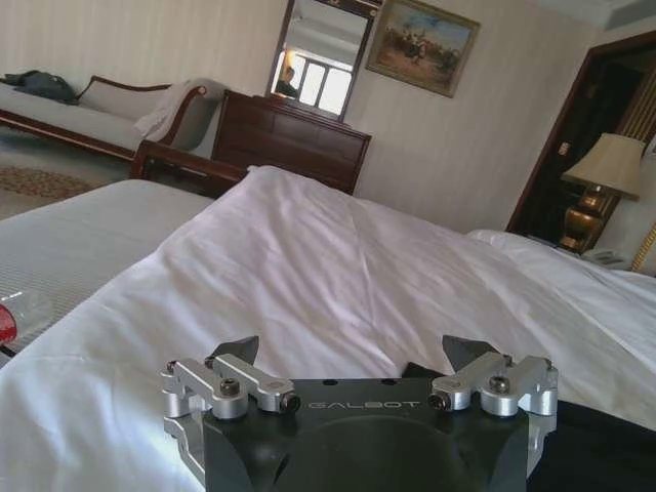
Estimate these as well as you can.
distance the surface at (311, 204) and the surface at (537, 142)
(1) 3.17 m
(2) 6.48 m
1
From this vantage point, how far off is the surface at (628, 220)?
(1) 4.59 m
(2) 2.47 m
2
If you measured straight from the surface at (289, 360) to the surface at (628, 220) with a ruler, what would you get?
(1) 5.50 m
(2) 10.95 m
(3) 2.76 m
3
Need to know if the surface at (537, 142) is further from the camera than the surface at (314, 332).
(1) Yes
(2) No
1
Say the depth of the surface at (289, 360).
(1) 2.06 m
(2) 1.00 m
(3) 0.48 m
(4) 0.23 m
3
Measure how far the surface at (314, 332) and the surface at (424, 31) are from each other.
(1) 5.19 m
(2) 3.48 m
2
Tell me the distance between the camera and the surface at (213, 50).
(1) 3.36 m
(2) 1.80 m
1
